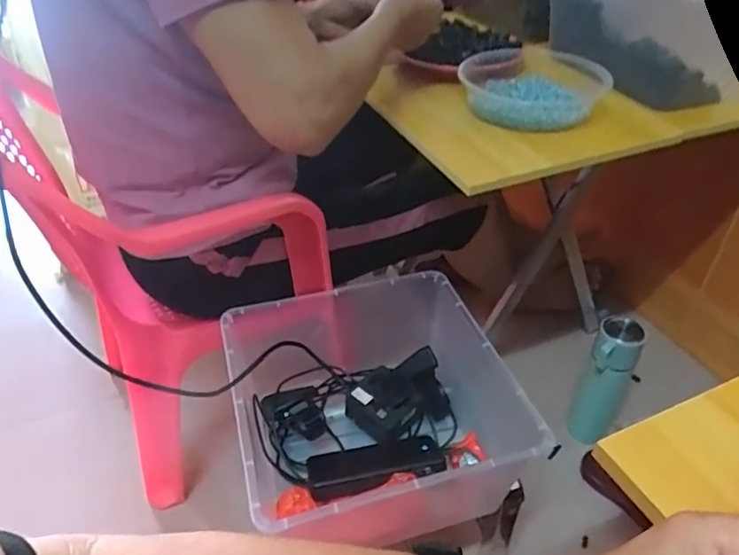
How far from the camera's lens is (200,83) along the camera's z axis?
0.551 meters

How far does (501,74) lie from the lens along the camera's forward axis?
826mm

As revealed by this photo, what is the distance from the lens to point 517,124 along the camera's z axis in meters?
0.710

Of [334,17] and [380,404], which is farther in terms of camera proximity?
[334,17]

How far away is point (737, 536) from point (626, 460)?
0.495 ft

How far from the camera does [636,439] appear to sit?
38.9cm

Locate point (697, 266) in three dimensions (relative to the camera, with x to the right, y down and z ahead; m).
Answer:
(0.651, -0.022, 1.121)

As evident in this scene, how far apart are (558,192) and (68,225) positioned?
2.371 feet

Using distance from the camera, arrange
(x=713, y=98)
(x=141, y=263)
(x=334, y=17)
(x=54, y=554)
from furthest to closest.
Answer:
(x=334, y=17) → (x=713, y=98) → (x=141, y=263) → (x=54, y=554)

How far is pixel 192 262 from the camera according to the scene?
0.690m

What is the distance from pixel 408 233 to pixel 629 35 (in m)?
0.400

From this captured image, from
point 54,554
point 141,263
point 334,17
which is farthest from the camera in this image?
point 334,17

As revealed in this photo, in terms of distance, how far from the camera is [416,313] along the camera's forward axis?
83.1cm

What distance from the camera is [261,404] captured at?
2.397 ft

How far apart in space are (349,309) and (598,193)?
68.6 centimetres

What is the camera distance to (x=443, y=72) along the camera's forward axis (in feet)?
2.829

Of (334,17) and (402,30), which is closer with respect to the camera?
(402,30)

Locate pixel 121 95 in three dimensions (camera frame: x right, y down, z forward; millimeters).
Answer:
(-221, -163, 505)

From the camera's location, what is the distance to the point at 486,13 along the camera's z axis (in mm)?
1075

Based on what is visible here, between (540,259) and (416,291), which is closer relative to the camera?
(416,291)

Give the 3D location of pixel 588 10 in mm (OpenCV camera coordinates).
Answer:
(311, -379, 802)

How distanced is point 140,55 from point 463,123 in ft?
2.006

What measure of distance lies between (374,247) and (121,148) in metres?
0.364
